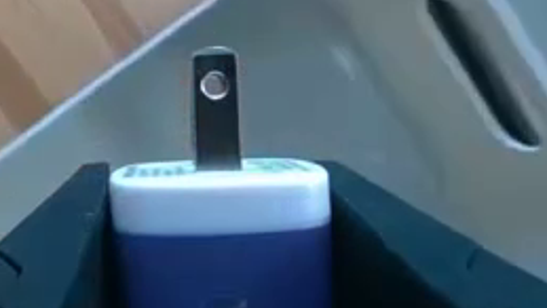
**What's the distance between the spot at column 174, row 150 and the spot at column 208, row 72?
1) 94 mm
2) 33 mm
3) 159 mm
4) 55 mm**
3) 159 mm

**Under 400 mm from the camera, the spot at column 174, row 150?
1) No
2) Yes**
2) Yes

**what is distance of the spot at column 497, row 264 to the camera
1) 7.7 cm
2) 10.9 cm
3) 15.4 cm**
1) 7.7 cm

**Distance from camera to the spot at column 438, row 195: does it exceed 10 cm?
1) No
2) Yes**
2) Yes

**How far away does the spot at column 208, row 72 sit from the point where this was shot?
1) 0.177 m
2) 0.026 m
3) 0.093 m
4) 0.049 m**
3) 0.093 m

